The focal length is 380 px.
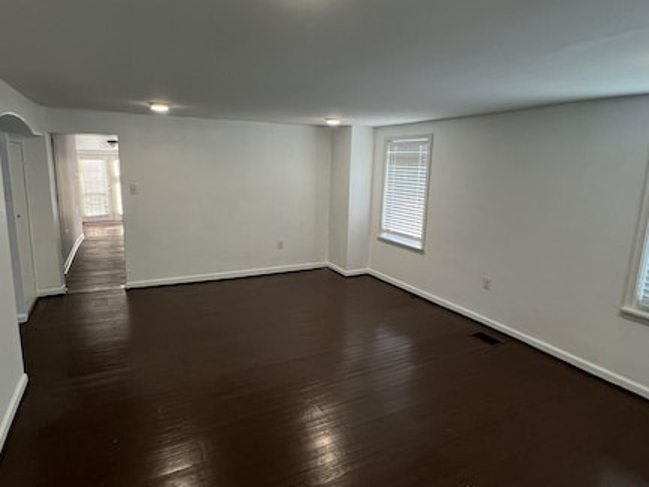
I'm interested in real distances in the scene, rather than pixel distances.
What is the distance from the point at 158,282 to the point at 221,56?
12.9ft

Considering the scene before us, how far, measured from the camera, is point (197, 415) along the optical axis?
2.55m

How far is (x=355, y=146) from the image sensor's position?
552 centimetres

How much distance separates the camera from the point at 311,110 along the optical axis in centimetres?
402

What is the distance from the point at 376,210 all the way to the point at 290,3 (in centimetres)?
457

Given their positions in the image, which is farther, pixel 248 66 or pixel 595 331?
pixel 595 331

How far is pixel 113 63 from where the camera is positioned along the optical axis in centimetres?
224

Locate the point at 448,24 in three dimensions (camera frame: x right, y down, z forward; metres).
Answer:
(0.50, -0.89, 1.54)

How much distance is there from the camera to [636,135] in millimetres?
2898

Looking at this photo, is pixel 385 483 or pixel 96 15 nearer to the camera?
pixel 96 15

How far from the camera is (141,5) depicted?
138 centimetres

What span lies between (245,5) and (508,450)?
2.77 m

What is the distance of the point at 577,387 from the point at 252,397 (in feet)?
8.41

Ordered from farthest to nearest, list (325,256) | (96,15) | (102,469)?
(325,256)
(102,469)
(96,15)

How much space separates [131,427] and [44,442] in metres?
0.47

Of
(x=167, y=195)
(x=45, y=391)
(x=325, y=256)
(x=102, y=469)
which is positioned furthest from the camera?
(x=325, y=256)

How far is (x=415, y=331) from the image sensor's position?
13.2 ft

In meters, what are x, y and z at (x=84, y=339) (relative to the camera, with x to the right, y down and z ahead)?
(-2.31, 0.91, 3.57)

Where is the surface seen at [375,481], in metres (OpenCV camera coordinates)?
(0.27, 1.29, 2.10)

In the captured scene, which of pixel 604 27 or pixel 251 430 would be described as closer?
pixel 604 27

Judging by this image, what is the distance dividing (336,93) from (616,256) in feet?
8.46

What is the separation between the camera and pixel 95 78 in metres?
2.67

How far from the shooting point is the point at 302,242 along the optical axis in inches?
241
